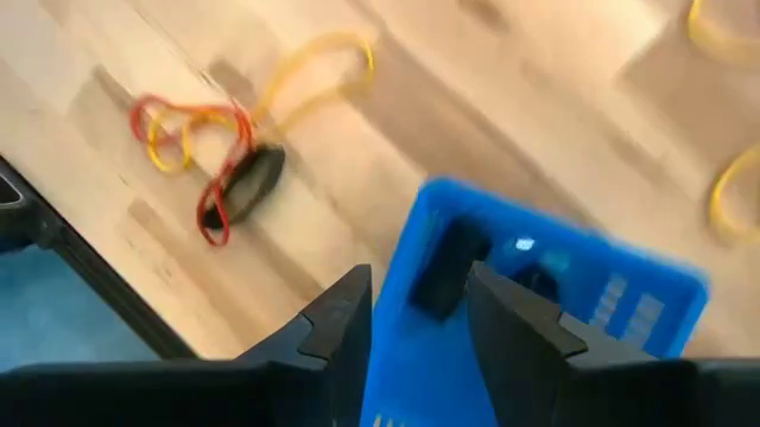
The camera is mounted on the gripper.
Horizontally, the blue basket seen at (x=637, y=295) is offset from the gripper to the right.
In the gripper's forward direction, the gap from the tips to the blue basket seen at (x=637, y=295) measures 4.8 centimeters.
